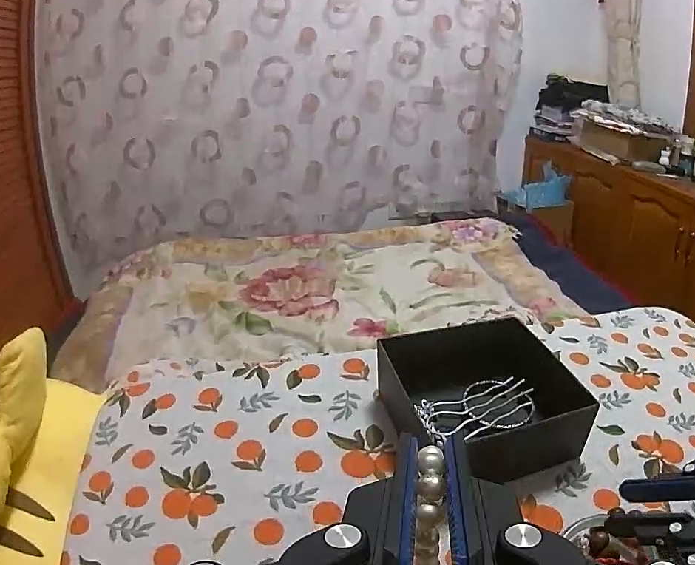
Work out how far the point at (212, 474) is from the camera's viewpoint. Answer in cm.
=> 31.0 cm
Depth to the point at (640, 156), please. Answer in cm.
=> 156.3 cm
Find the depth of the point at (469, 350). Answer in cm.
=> 37.7 cm
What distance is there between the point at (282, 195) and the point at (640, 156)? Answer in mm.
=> 1617 mm
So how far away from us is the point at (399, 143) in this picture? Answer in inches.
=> 84.4 in
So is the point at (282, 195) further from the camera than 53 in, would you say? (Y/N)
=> Y
